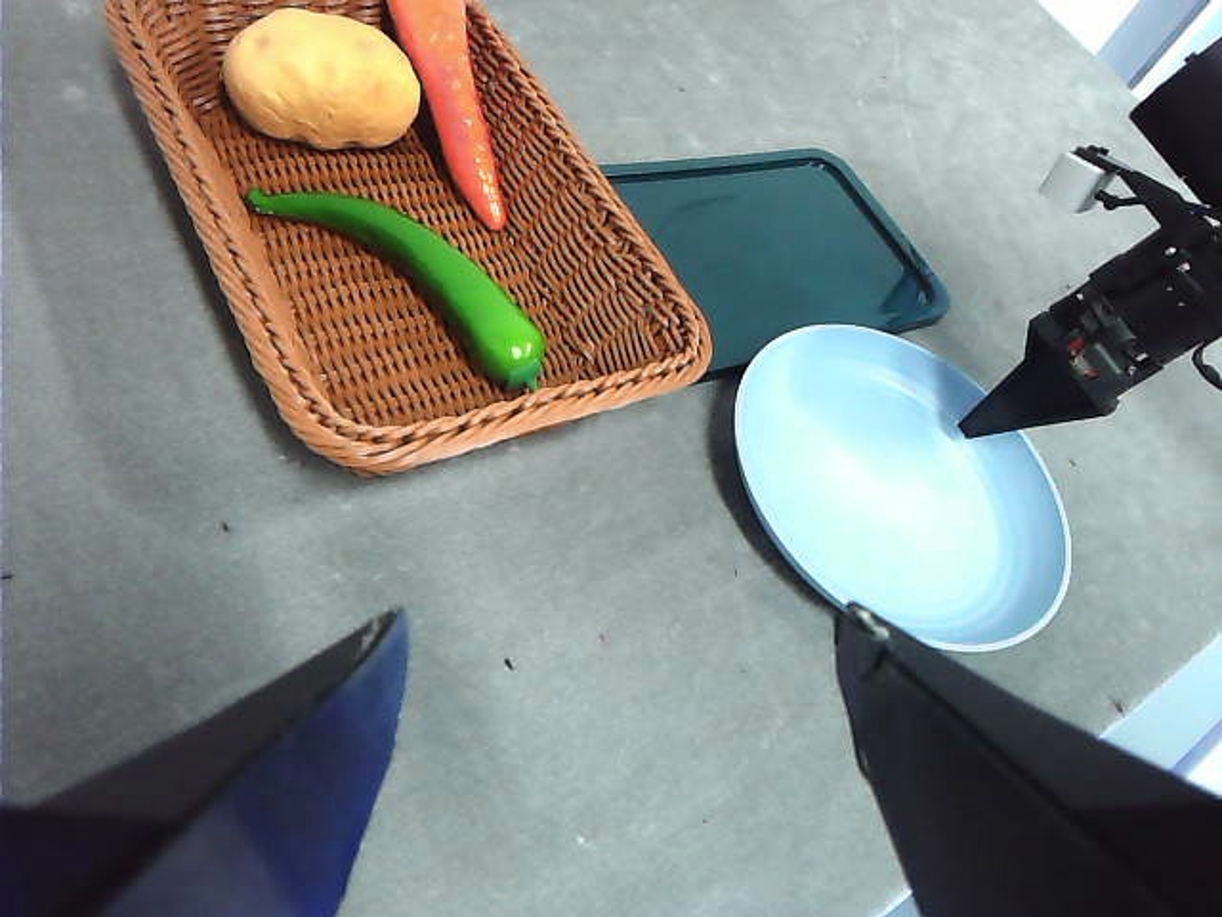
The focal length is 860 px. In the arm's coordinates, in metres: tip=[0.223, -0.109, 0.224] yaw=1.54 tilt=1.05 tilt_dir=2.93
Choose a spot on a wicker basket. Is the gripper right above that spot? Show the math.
Wicker basket: pixel (631, 308)
Going straight down, the gripper lands at: (438, 911)
Gap right in the image ≈ 0.052 m
Gap up in the image ≈ 0.255 m
Image right, in the arm's axes = (cos(yaw), sin(yaw)) = (cos(1.54), sin(1.54)) = (0.031, 1.000)
Image up, in the arm's axes = (-sin(yaw), cos(yaw)) = (-1.000, 0.031)
Move = gap right · image right + gap up · image up = 0.052 · (0.031, 1.000) + 0.255 · (-1.000, 0.031) = (-0.253, 0.060) m
New position = tip + move = (0.223, -0.109) + (-0.253, 0.060) = (-0.030, -0.049) m
Distance to move = √((-0.253)² + 0.060²) = 0.260 m
Lined up (within 0.02 m)? 0.260 ≥ 0.02, so no
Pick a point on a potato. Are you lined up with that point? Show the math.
Potato: pixel (321, 79)
Going straight down, the gripper lands at: (438, 911)
Gap right in the image ≈ -0.108 m
Gap up in the image ≈ 0.334 m
Image right, in the arm's axes = (cos(yaw), sin(yaw)) = (cos(1.54), sin(1.54)) = (0.031, 1.000)
Image up, in the arm's axes = (-sin(yaw), cos(yaw)) = (-1.000, 0.031)
Move = gap right · image right + gap up · image up = -0.108 · (0.031, 1.000) + 0.334 · (-1.000, 0.031) = (-0.337, -0.098) m
New position = tip + move = (0.223, -0.109) + (-0.337, -0.098) = (-0.114, -0.207) m
Distance to move = √((-0.337)² + (-0.098)²) = 0.351 m
Lined up (within 0.02 m)? 0.351 ≥ 0.02, so no
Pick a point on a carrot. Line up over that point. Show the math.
Carrot: pixel (453, 98)
Going straight down, the gripper lands at: (438, 911)
Gap right in the image ≈ -0.049 m
Gap up in the image ≈ 0.359 m
Image right, in the arm's axes = (cos(yaw), sin(yaw)) = (cos(1.54), sin(1.54)) = (0.031, 1.000)
Image up, in the arm's axes = (-sin(yaw), cos(yaw)) = (-1.000, 0.031)
Move = gap right · image right + gap up · image up = -0.049 · (0.031, 1.000) + 0.359 · (-1.000, 0.031) = (-0.361, -0.038) m
New position = tip + move = (0.223, -0.109) + (-0.361, -0.038) = (-0.138, -0.147) m
Distance to move = √((-0.361)² + (-0.038)²) = 0.363 m
Lined up to begin with (within 0.02 m)? 0.363 ≥ 0.02, so no
